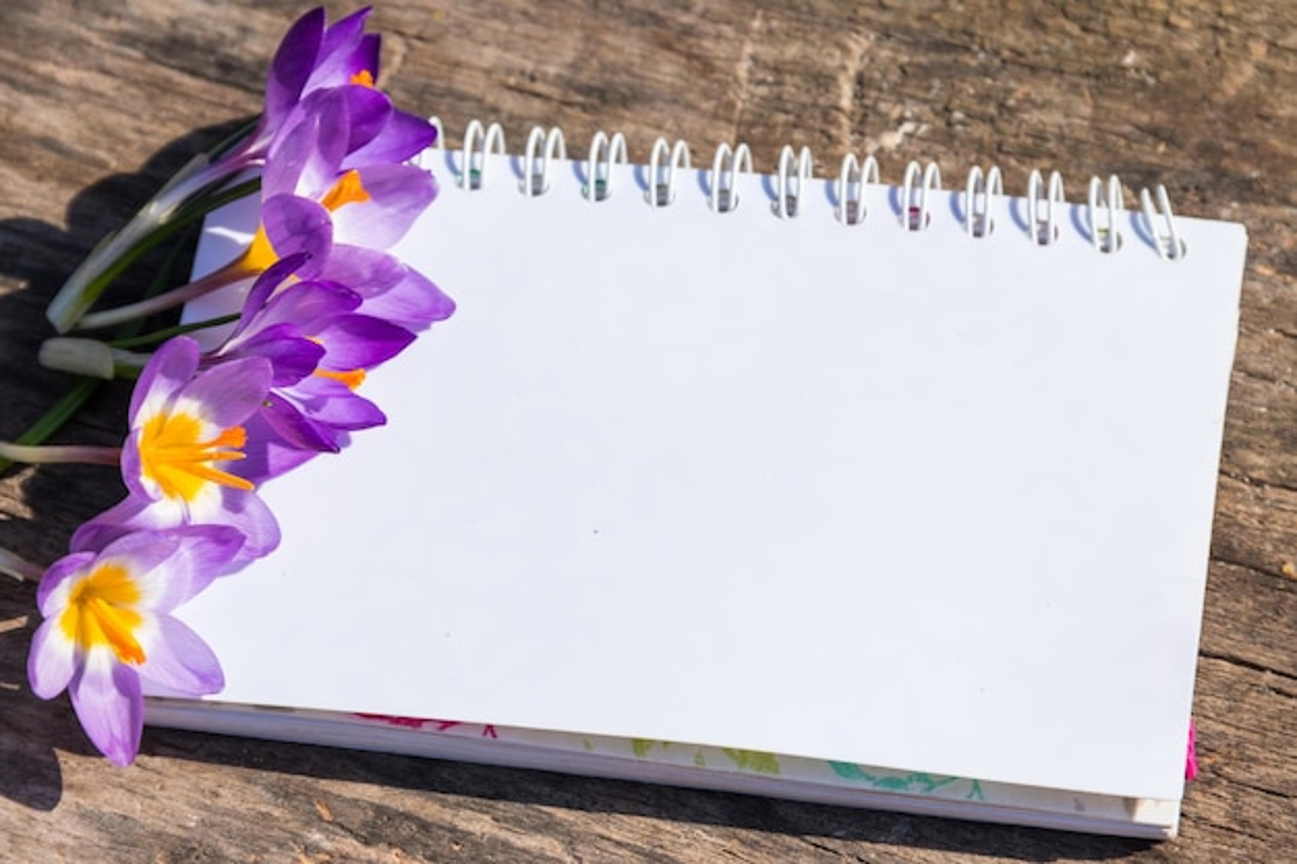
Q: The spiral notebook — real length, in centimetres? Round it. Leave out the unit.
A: 20
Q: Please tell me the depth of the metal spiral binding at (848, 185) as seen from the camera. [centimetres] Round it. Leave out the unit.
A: 47
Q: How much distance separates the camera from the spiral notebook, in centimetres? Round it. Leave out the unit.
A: 45
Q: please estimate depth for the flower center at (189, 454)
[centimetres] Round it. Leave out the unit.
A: 42
